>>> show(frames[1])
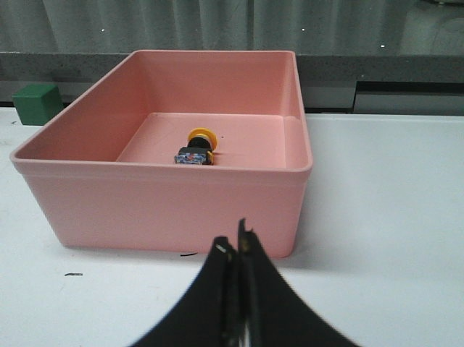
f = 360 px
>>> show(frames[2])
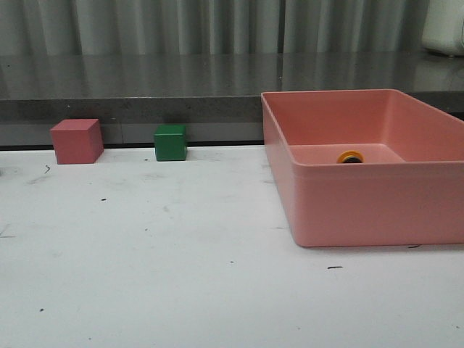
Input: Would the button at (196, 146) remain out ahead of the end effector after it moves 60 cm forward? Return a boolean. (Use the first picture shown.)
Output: False
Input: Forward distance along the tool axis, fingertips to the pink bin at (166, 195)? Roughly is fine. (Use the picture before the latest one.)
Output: 16 cm.
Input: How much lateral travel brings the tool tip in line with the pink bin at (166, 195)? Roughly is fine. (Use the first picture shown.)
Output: 5 cm left.
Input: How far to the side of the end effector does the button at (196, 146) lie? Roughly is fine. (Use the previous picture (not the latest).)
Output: 5 cm left.
